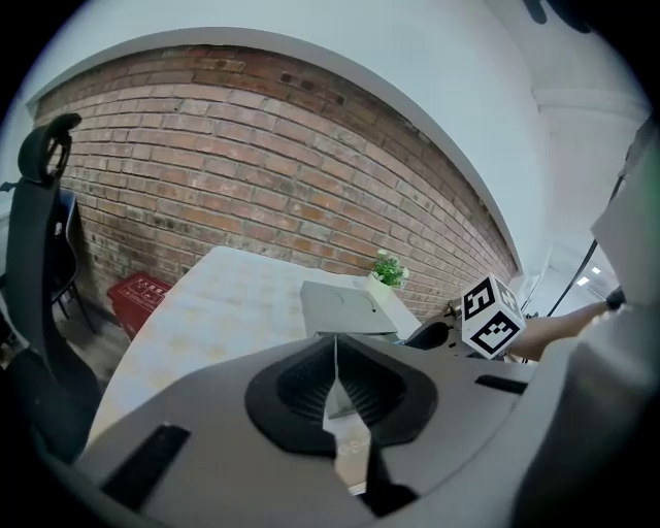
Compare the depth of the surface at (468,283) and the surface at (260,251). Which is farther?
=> surface at (468,283)
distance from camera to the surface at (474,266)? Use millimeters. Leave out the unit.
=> 998
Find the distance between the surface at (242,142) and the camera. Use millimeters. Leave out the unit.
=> 380
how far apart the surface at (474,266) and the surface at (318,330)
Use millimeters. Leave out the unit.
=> 1379
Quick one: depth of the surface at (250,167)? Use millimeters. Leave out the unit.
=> 421
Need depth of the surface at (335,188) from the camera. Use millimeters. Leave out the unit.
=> 519
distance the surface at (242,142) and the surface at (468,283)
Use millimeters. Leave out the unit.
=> 1696
